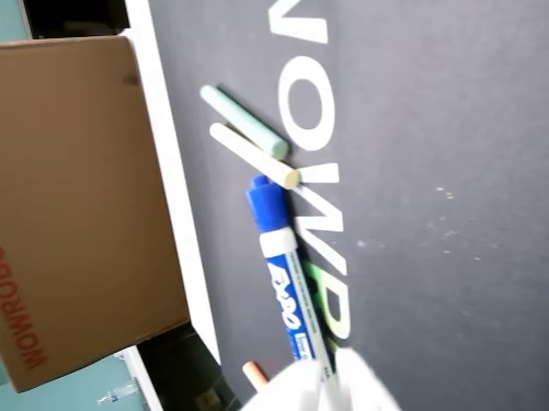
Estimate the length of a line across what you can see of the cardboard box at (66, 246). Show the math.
Actual size ≈ 41.2 cm
Endpoints: (25, 41), (90, 362)
Apparent size = √((90 - 25)² + (362 - 41)²) = 328 px
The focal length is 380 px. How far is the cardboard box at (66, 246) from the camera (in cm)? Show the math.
Distance = focal length × actual size / apparent size = 380 × 41.2 / 328 = 47.7 cm
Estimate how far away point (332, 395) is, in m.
0.187
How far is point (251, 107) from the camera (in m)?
0.201
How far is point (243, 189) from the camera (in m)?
0.236
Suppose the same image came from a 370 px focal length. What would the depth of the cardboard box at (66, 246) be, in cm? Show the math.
Distance = focal length × actual size / apparent size = 370 × 41.2 / 328 = 46.5 cm
